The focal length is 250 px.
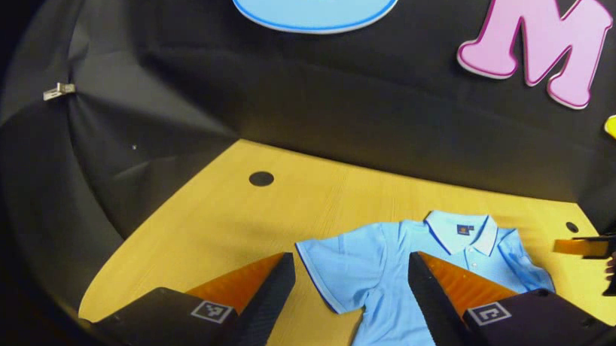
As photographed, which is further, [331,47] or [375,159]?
[375,159]

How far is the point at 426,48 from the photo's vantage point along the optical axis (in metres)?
0.293

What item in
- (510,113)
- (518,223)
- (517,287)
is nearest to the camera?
(517,287)

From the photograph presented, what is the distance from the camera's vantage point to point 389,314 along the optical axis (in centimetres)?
26.2

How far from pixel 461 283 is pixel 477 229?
0.407 m

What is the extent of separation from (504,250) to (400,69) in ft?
1.443

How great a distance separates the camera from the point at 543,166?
1.201ft

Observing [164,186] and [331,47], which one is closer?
[331,47]

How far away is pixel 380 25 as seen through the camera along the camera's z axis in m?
0.289

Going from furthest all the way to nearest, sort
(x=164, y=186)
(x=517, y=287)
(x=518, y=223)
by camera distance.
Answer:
1. (x=164, y=186)
2. (x=518, y=223)
3. (x=517, y=287)

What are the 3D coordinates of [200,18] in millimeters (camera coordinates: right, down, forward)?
(-229, -321, 341)

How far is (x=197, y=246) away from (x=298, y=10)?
1.472 ft

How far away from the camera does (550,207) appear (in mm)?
414

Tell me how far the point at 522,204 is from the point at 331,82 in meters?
0.590

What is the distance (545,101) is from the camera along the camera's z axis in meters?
0.261

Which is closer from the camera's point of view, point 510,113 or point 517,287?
point 517,287

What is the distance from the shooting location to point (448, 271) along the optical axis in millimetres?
107

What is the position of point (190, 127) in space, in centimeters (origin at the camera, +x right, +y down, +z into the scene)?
(-31.1, -12.3, 56.4)

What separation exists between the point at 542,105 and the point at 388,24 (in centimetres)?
34.1

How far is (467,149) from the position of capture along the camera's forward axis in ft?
1.367

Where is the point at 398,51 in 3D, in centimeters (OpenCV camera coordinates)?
(13.6, -21.7, 31.4)

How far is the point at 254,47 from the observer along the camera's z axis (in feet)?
1.227

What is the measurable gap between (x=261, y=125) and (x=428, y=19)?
42.0 centimetres
